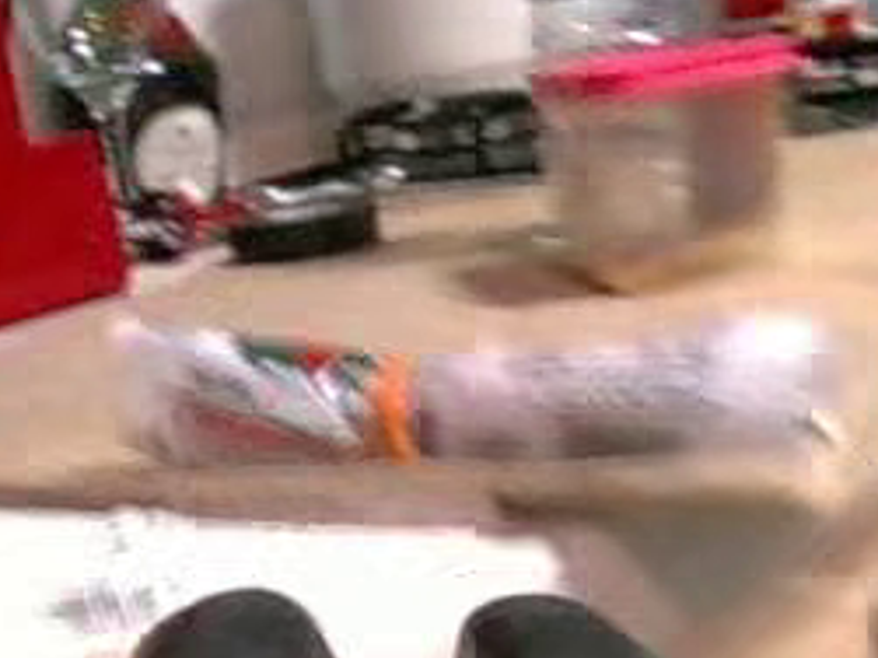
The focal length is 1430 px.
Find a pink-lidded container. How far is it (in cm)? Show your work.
Position in the image: (659, 138)
Edge pixels: (551, 180), (777, 151)
Apparent size = sqrt((777 - 551)**2 + (180 - 151)**2) = 228 px
Physical size ~ 6.8 cm
Depth = focal length * physical size / apparent size = 1430 * 6.8 / 228 = 42.6 cm
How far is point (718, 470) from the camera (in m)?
0.247
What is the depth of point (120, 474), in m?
0.326
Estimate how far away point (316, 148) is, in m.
1.020
